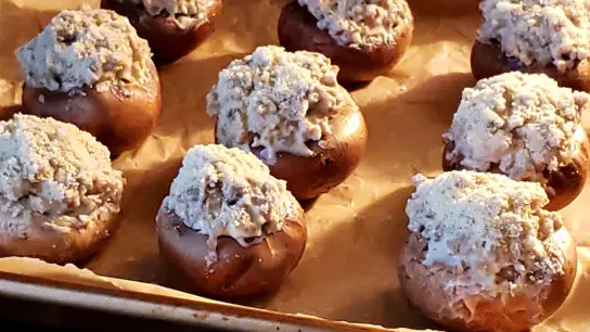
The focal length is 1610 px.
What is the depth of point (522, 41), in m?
0.569
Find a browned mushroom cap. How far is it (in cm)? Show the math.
Pixel: (477, 302)
Endpoints: (405, 291), (564, 299)
Apparent size = √((564 − 405)² + (299 − 291)²) = 159 px
Physical size ≈ 4.9 cm
Distance = focal length × physical size / apparent size = 1610 × 4.9 / 159 = 49.6 cm
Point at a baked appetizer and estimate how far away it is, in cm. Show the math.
Pixel: (484, 253)
Endpoints: (407, 208), (564, 299)
Apparent size = √((564 − 407)² + (299 − 208)²) = 181 px
Physical size ≈ 5.5 cm
Distance = focal length × physical size / apparent size = 1610 × 5.5 / 181 = 48.9 cm
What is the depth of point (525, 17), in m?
0.568
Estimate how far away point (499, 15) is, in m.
0.573
